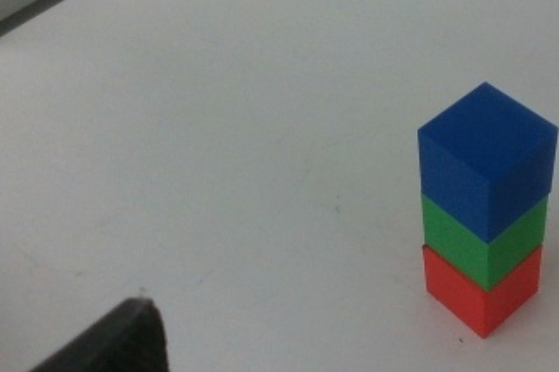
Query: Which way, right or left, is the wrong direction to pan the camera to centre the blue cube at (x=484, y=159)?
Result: left
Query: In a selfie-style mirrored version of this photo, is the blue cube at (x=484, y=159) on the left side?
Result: yes
